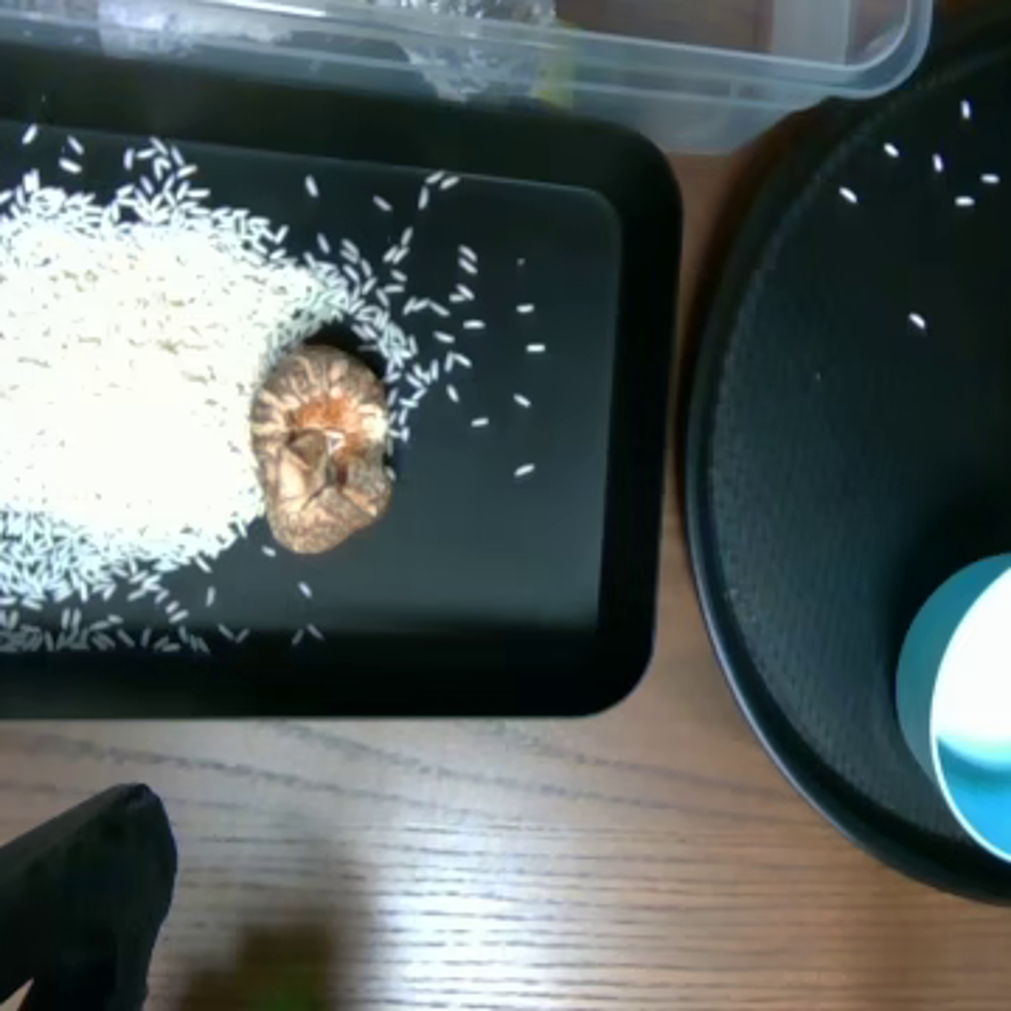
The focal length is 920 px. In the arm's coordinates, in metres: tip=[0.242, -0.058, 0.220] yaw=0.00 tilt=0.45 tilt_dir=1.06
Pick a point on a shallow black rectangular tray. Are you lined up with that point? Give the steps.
Shallow black rectangular tray: at (487, 602)
Where the gripper would land: (447, 558)
Error right in the image: about 0.014 m
Error up in the image: about -0.016 m
Image right, in the arm's axes = (cos(yaw), sin(yaw)) = (cos(0.00), sin(0.00)) = (1.000, 0.000)
Image up, in the arm's axes = (-sin(yaw), cos(yaw)) = (0.000, 1.000)
Move = error right * image right + error up * image up = 0.014 * (1.000, 0.000) + (-0.016) * (0.000, 1.000) = (0.014, -0.016) m
Goal = tip + move = (0.242, -0.058) + (0.014, -0.016) = (0.256, -0.074) m
Distance to move = sqrt(0.014^2 + (-0.016)^2) = 0.021 m
Lined up (within 0.02 m)? 0.021 >= 0.02, so no
